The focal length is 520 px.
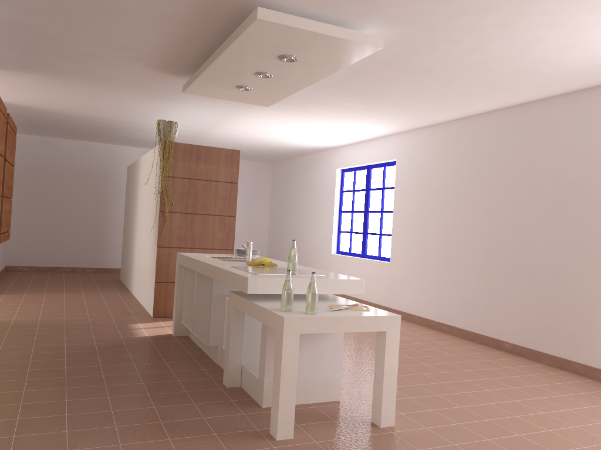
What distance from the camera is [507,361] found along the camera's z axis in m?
4.79

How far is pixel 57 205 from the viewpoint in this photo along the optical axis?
9.70 m

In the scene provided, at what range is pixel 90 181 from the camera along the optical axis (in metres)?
9.92

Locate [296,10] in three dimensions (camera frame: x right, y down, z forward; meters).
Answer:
(-0.02, -1.37, 3.32)

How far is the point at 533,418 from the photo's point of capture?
10.8 feet

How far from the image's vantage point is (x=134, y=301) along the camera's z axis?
22.7 ft

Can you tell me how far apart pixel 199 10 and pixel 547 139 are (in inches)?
135

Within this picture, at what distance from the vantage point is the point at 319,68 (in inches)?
158

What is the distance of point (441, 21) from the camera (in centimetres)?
334

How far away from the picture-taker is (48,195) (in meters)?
9.63

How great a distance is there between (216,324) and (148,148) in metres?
7.06

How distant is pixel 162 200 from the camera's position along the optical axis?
587 centimetres

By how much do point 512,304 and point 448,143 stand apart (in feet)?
6.81

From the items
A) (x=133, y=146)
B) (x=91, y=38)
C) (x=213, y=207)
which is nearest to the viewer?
(x=91, y=38)

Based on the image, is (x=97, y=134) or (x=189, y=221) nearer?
(x=189, y=221)

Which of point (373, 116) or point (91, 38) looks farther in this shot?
point (373, 116)

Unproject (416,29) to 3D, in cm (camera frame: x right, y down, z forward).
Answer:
(78, -132, 350)

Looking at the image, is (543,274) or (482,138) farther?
(482,138)

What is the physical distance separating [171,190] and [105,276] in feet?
14.5

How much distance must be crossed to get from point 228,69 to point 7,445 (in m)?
2.99

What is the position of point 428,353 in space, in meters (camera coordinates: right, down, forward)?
(1.21, 1.22, 4.93)

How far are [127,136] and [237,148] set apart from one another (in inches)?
75.9

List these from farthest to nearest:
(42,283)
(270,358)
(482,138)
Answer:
(42,283) → (482,138) → (270,358)
